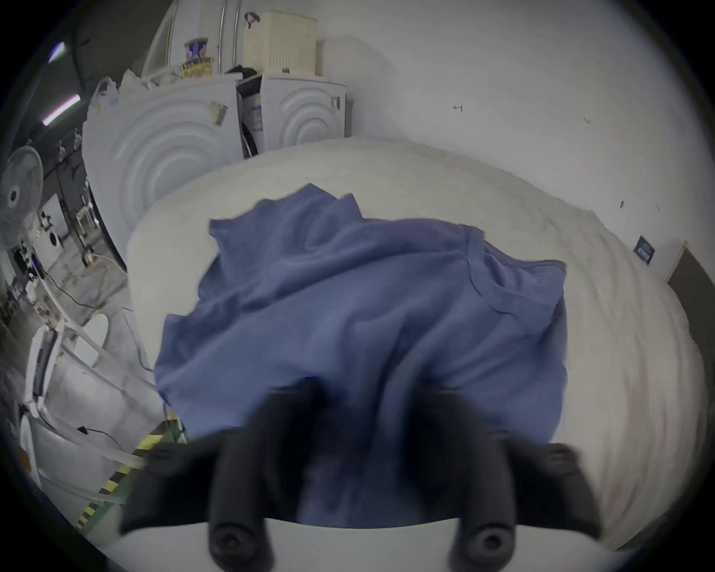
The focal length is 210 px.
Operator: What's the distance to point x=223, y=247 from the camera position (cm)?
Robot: 18.1cm.
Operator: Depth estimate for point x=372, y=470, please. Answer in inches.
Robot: 3.6in.
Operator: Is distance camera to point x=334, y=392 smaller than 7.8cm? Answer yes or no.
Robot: No.
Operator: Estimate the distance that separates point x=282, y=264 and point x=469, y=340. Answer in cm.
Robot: 15.9cm.
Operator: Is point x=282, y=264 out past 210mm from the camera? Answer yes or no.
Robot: No.
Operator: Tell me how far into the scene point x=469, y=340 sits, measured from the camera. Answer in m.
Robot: 0.140m.
